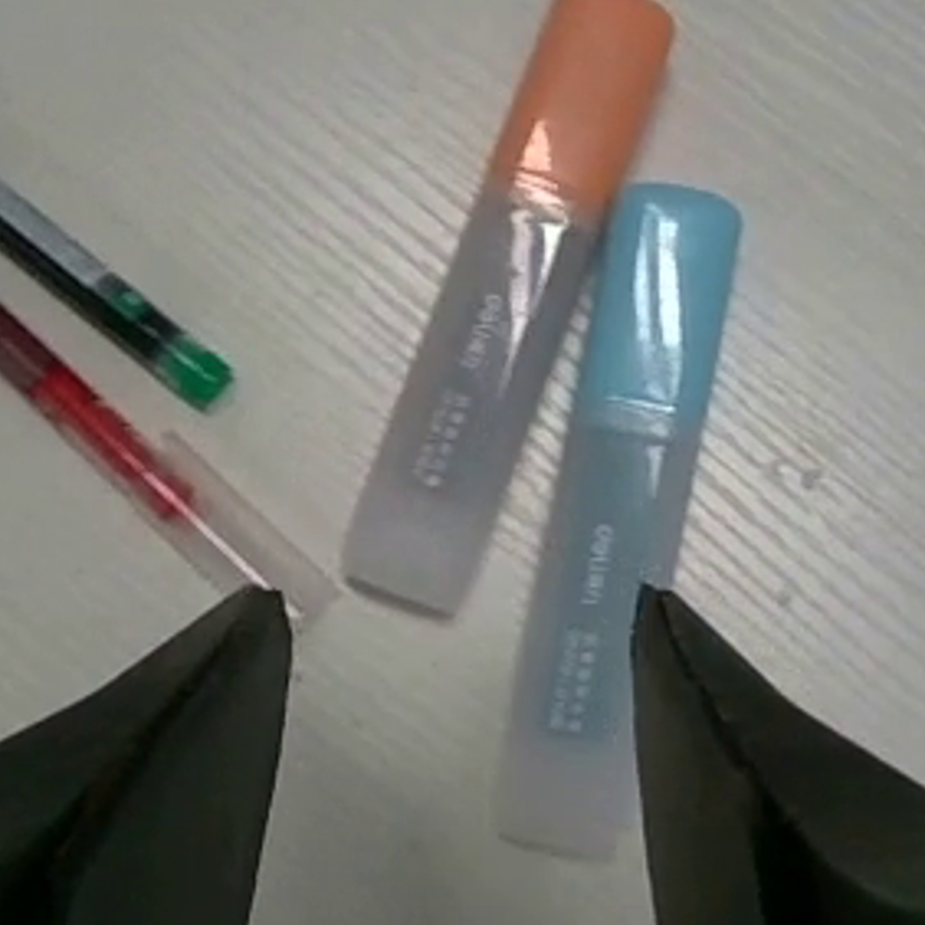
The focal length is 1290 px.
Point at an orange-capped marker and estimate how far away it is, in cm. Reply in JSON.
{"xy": [595, 73], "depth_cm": 23.1}
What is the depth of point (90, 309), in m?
0.239
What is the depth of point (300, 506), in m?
0.239
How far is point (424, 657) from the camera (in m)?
0.235
